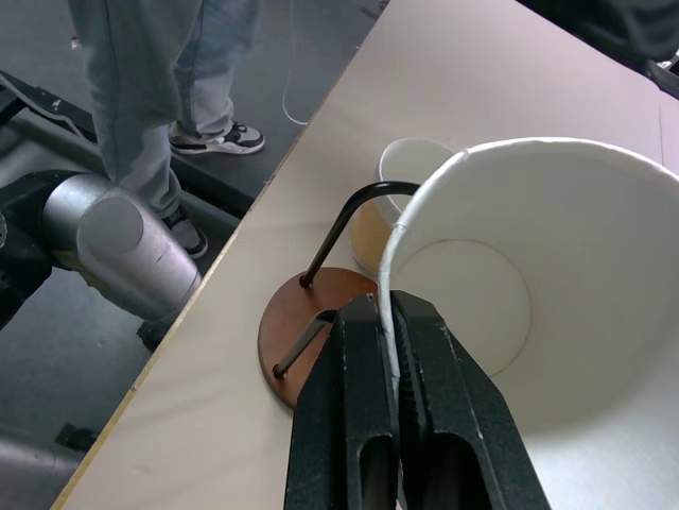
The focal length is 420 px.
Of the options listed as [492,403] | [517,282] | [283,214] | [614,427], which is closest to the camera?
[492,403]

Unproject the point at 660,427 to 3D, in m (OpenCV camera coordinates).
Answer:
(0.091, 0.048, 0.115)

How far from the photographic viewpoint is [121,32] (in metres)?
0.616

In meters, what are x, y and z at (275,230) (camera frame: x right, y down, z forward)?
(-0.043, -0.019, 0.310)

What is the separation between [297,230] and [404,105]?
196 mm

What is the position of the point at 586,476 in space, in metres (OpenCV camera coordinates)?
(0.069, 0.060, 0.113)

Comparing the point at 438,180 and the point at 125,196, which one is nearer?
the point at 438,180

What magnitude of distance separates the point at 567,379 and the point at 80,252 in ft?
1.123

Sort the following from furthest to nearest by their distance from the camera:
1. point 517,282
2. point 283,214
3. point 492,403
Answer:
point 283,214 → point 517,282 → point 492,403

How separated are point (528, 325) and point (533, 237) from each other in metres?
0.036

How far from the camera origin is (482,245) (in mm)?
140

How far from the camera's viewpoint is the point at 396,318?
7.8 cm

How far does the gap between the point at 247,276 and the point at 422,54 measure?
1.141 feet

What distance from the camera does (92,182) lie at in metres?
0.349

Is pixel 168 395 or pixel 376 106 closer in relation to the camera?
pixel 168 395

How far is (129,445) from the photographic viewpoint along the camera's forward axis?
228 millimetres

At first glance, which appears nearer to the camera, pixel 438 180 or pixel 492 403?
pixel 492 403

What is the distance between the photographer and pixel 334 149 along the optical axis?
1.195 ft

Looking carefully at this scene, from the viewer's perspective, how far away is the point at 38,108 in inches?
38.52

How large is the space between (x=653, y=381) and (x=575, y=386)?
0.020 m

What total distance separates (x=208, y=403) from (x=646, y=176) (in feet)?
0.779

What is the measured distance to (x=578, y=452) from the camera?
118 millimetres

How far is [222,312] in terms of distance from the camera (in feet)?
0.897
